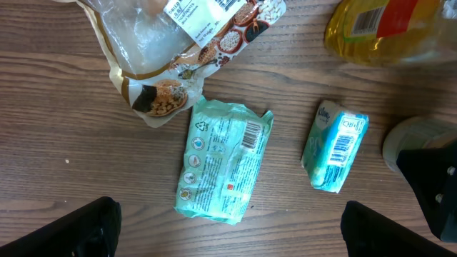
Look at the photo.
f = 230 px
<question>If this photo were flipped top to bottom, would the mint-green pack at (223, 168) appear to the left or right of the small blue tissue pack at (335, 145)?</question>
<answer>Left.</answer>
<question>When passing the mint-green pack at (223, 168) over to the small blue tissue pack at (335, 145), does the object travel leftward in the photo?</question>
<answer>No.</answer>
